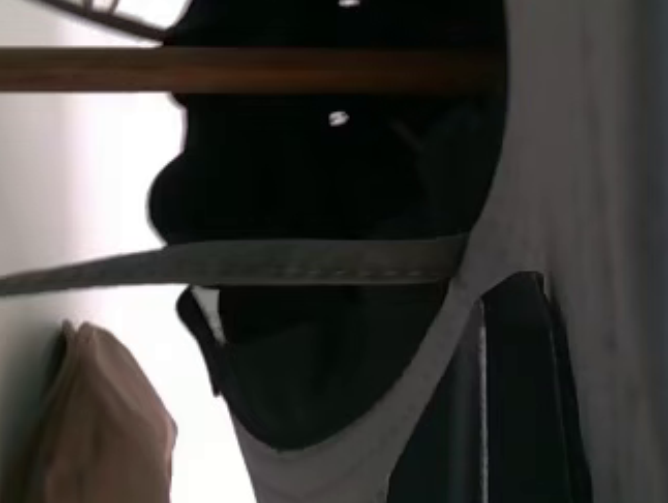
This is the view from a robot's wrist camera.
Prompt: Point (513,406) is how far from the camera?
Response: Approx. 0.069 m

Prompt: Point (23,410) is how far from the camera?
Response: Approx. 0.420 m

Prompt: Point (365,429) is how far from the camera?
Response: Approx. 0.134 m

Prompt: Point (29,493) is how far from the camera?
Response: Approx. 0.403 m

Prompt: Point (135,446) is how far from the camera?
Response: Approx. 0.432 m

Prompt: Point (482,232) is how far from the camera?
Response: Approx. 0.104 m

